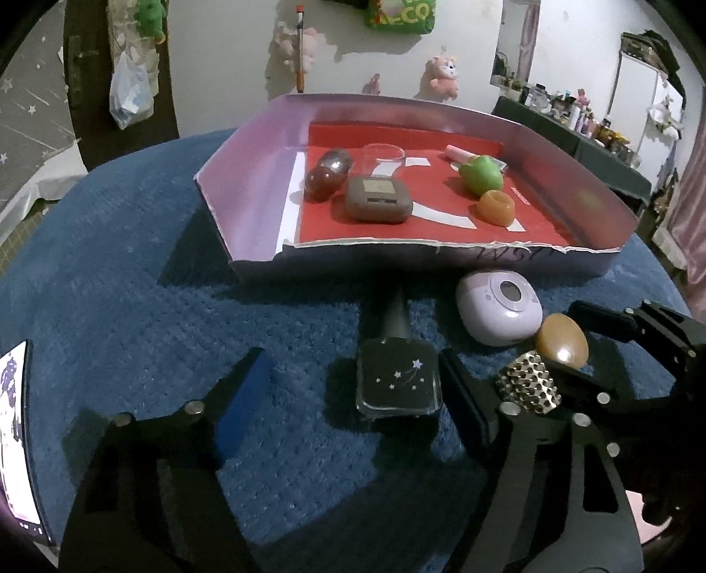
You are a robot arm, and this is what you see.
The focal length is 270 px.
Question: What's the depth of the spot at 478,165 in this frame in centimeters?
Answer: 22.3cm

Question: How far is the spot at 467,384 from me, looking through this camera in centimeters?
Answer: 8.5cm

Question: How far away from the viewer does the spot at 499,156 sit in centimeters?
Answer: 30.0cm

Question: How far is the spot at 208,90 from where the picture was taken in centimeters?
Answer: 99.0cm

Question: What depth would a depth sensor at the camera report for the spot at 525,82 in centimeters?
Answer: 106.1cm

